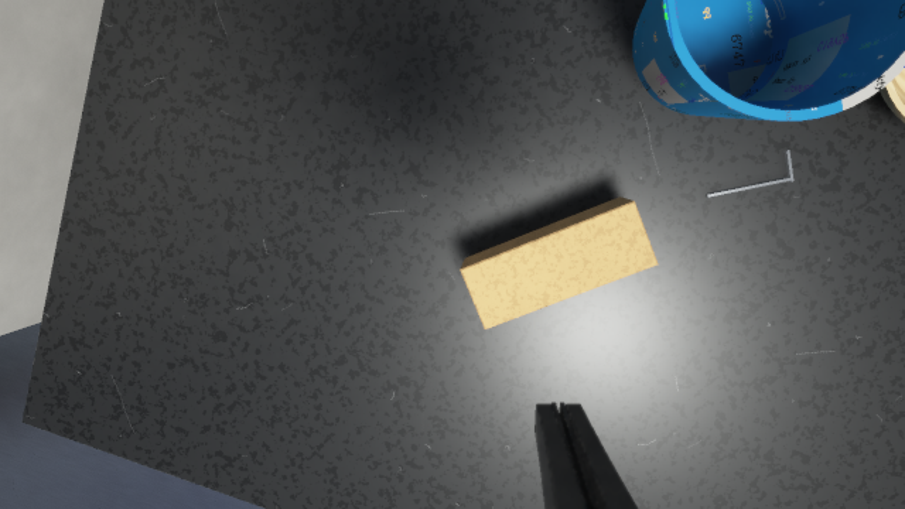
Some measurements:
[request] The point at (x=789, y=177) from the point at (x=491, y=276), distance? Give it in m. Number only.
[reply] 0.176
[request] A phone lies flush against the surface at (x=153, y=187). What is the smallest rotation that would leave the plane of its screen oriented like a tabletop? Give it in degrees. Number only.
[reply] 0
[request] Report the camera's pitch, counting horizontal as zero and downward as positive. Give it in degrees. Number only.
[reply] 80
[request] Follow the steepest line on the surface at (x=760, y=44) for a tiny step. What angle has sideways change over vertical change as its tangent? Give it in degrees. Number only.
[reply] 90
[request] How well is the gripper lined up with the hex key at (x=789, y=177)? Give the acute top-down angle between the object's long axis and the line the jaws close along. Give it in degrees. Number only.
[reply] 12
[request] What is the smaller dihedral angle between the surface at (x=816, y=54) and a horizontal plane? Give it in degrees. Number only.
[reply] 84
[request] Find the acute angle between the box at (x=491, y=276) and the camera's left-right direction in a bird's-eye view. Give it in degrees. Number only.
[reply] 23
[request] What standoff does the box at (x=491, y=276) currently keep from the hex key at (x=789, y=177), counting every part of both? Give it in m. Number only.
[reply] 0.044
